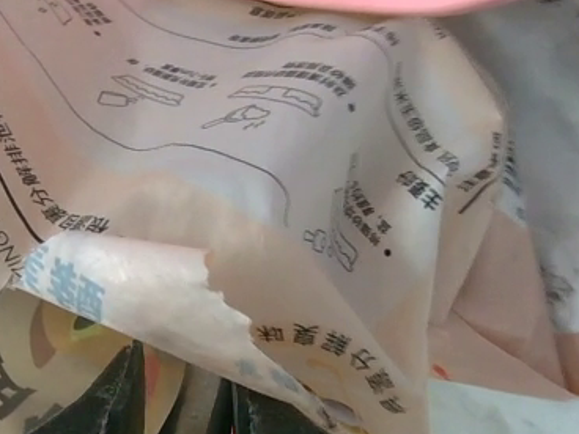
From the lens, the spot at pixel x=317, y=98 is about 0.159 m away.
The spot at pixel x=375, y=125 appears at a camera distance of 0.168 m.
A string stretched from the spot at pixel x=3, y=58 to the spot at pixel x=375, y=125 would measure 0.099 m.
